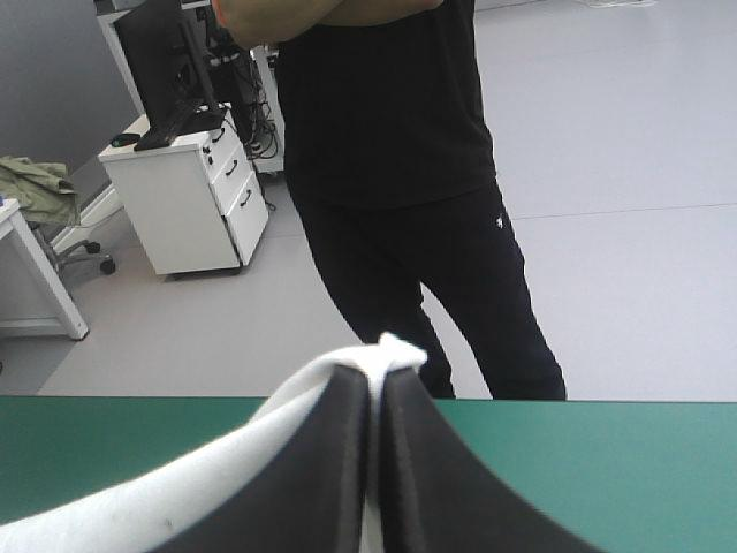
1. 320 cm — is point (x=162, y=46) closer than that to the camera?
yes
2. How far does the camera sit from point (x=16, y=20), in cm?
257.3
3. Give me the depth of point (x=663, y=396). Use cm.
135.5
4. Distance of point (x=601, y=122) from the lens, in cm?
253.4
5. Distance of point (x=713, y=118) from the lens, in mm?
2374
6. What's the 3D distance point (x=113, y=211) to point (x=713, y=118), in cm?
275.7
